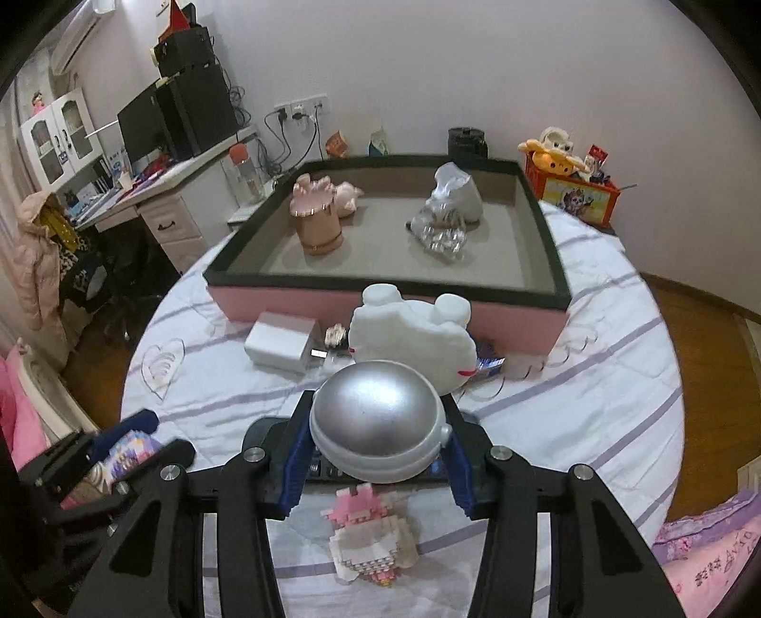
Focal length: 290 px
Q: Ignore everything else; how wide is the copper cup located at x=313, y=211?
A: Looks like 0.044 m.
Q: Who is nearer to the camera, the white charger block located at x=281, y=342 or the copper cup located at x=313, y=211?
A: It looks like the white charger block is nearer.
